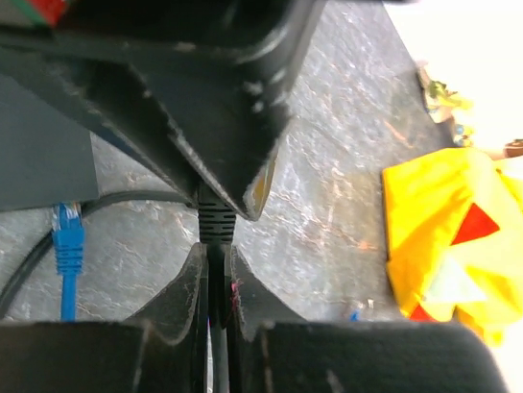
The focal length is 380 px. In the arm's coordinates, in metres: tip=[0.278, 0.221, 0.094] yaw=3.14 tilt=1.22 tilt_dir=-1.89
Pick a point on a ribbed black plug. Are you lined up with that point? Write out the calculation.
Ribbed black plug: at (216, 220)
Going straight down, the gripper lands at: (125, 263)
Offset right in the image: about -0.022 m, ignoring height (the point only appears right of the landing spot because of the viewpoint)
Offset up in the image: about 0.006 m
Image right, in the arm's axes = (cos(yaw), sin(yaw)) = (cos(3.14), sin(3.14)) = (-1.000, 0.002)
Image up, in the arm's axes = (-sin(yaw), cos(yaw)) = (-0.002, -1.000)
Move = offset right * image right + offset up * image up = -0.022 * (-1.000, 0.002) + 0.006 * (-0.002, -1.000) = (0.022, -0.006) m
New position = tip + move = (0.278, 0.221) + (0.022, -0.006) = (0.300, 0.215) m
Distance to move = sqrt(0.022^2 + (-0.006)^2) = 0.023 m
Lined up (within 0.02 m)? 0.023 >= 0.02, so no
